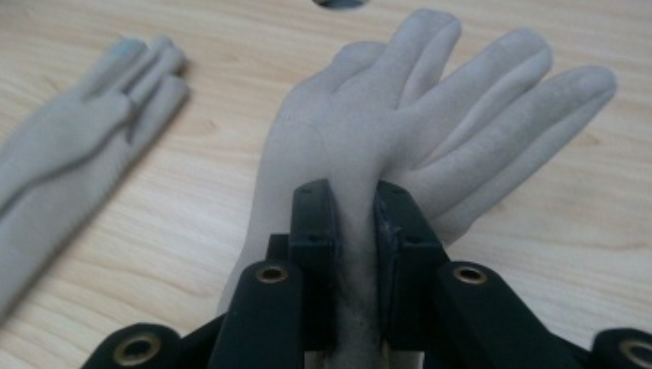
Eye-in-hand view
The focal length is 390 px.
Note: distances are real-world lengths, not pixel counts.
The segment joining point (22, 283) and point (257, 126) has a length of 14cm.
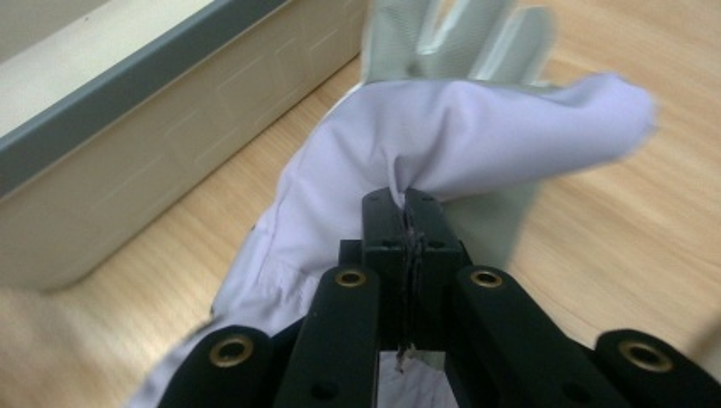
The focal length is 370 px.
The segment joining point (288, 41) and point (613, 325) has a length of 20cm.
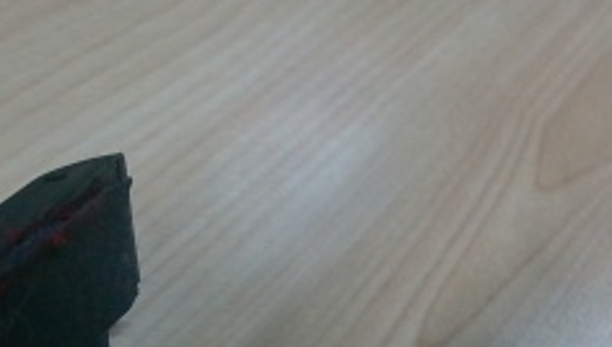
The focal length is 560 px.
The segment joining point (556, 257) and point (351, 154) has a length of 6cm.
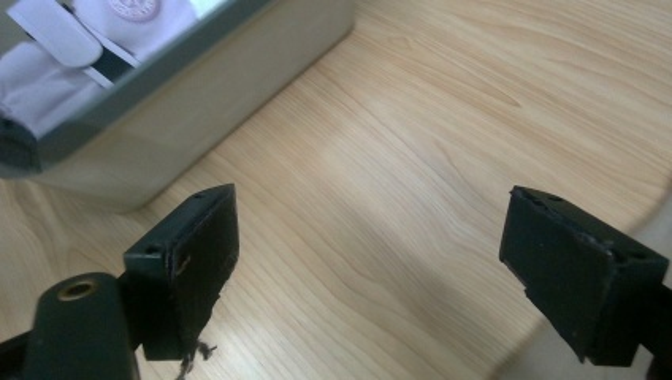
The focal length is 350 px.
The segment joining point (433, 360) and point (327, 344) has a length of 6cm.
